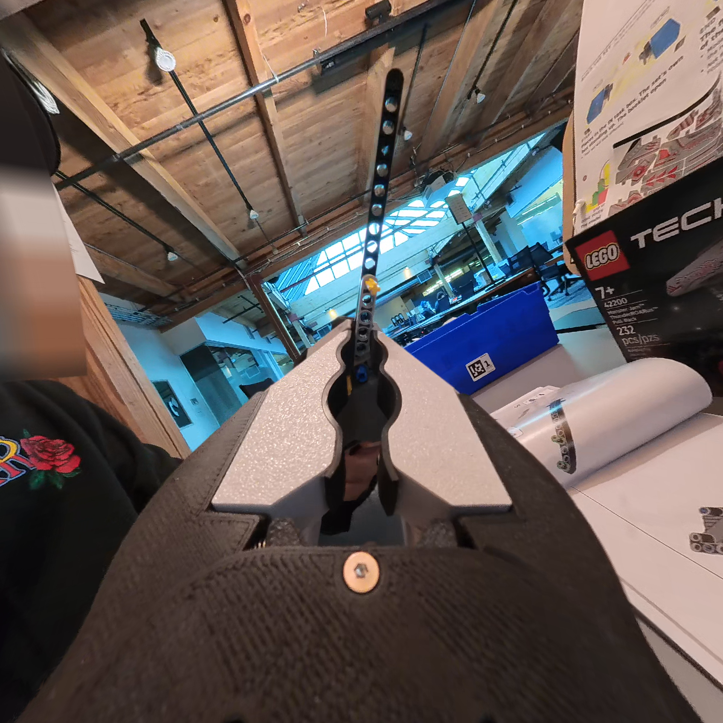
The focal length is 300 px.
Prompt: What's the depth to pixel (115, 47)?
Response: That's 80.3 inches.

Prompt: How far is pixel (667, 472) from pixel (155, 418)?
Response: About 41.7 inches.

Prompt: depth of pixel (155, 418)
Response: Looks like 34.9 inches.

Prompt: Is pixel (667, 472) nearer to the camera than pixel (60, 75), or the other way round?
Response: It looks like pixel (667, 472) is nearer.

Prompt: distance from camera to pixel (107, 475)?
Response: 11.8 inches or so.

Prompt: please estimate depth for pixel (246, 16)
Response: Approximately 79.4 inches.

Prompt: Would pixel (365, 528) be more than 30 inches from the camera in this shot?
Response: No

